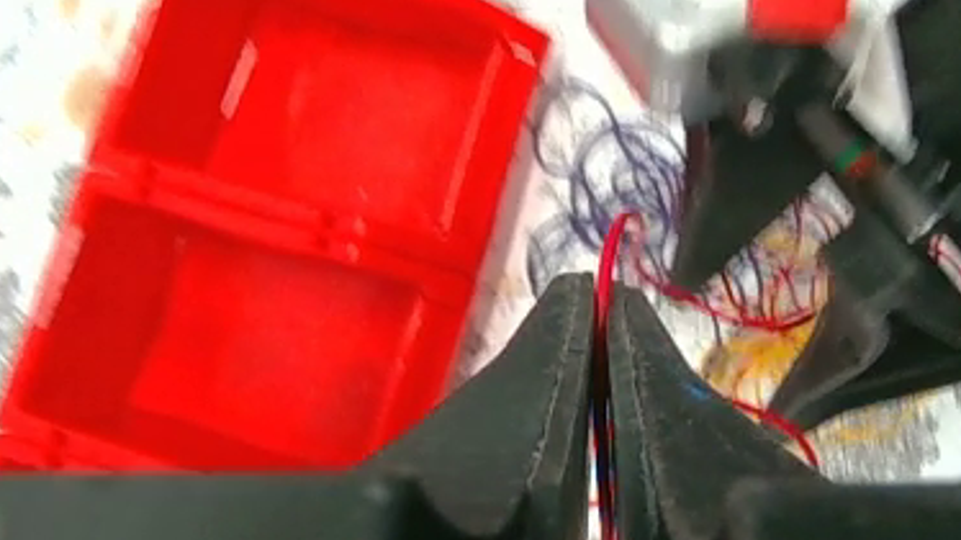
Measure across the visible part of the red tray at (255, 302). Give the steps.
True size: about 18.3 cm
Edges: (82, 179), (471, 311)
Apparent size = sqrt((471 - 82)^2 + (311 - 179)^2) = 411 px
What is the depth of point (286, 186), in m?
0.515
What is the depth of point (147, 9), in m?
0.457
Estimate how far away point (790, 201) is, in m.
0.339
